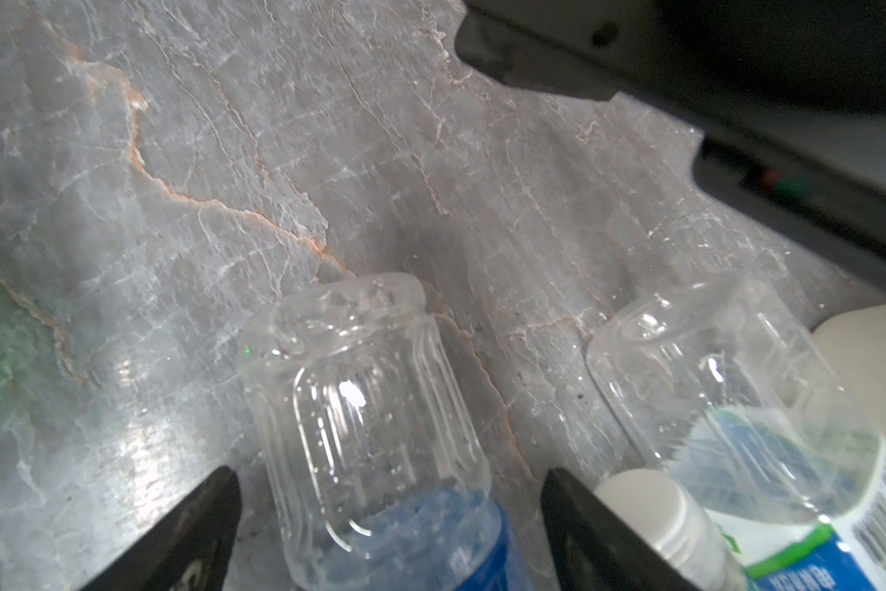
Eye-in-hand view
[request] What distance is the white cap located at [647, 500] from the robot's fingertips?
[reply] 10.3 centimeters
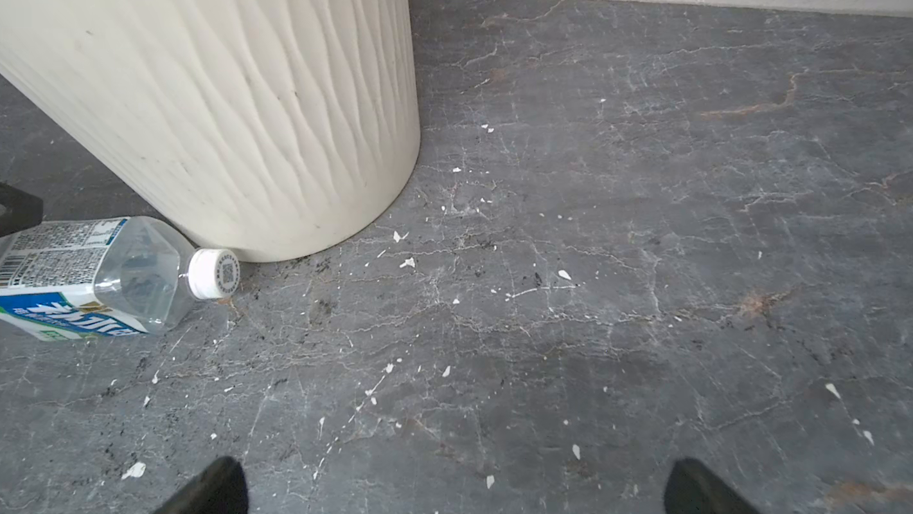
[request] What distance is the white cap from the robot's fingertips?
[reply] 23.4 centimeters
